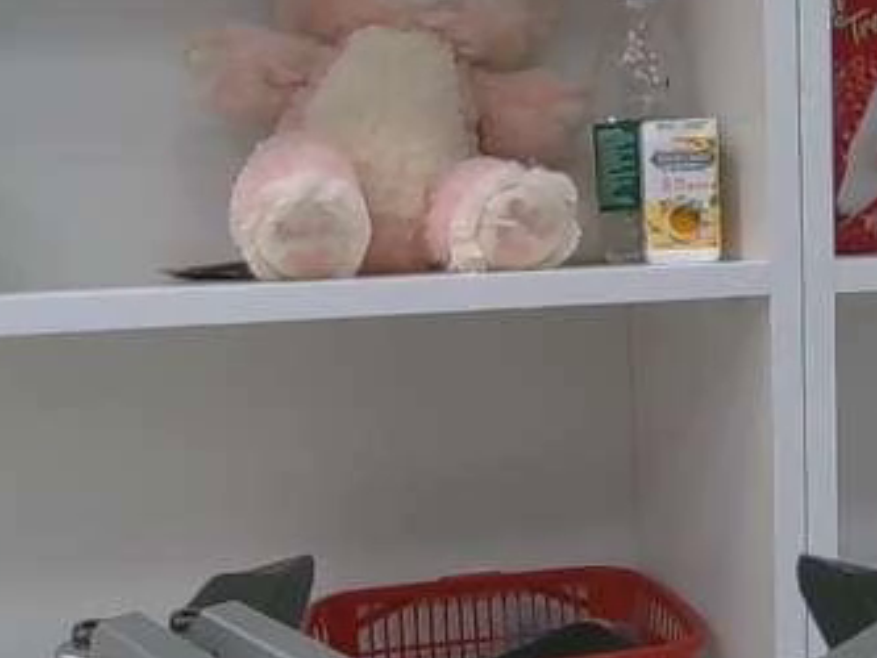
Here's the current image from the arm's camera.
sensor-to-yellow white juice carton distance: 57 cm
